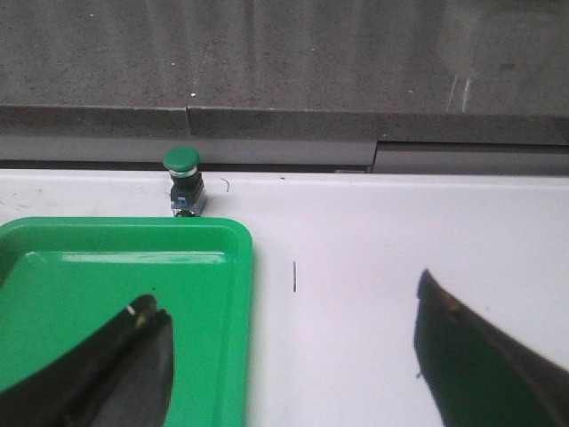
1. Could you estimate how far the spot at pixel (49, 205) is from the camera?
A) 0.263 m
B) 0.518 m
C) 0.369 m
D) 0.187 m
B) 0.518 m
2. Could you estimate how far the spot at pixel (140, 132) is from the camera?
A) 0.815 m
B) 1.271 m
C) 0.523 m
C) 0.523 m
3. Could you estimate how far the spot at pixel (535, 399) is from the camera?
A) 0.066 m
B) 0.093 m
A) 0.066 m
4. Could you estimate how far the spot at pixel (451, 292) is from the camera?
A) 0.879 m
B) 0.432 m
B) 0.432 m
